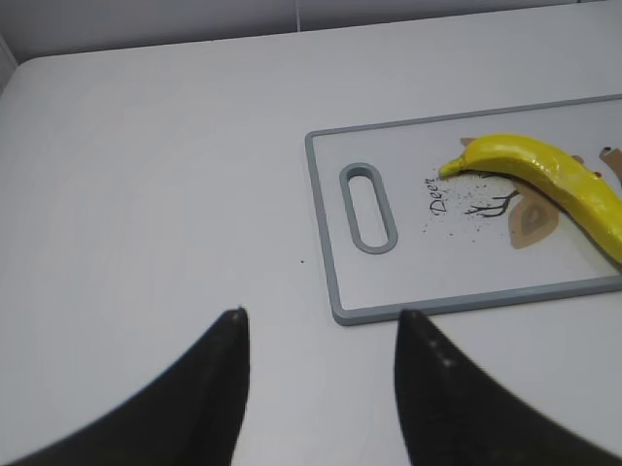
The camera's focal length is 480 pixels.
Estimate the true distance between the spot at pixel (55, 286) and the spot at pixel (386, 443).

30.4 centimetres

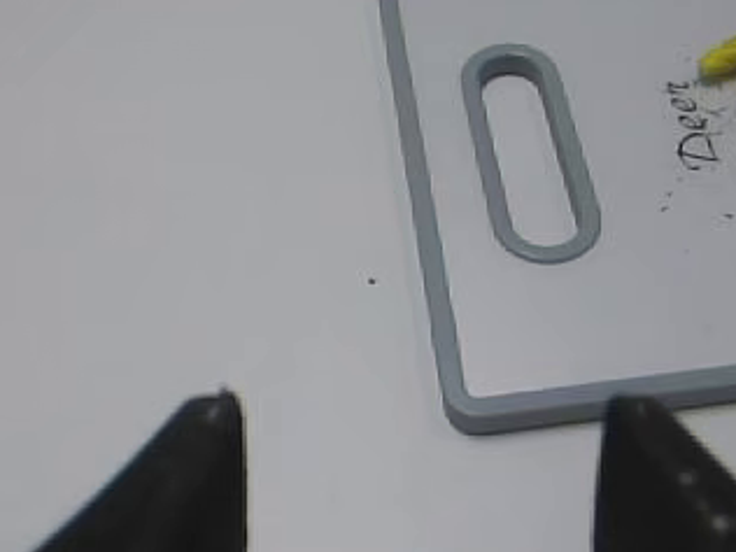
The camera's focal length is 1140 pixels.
Estimate the true distance between the spot at pixel (220, 315) and the spot at pixel (61, 499).

8.1 centimetres

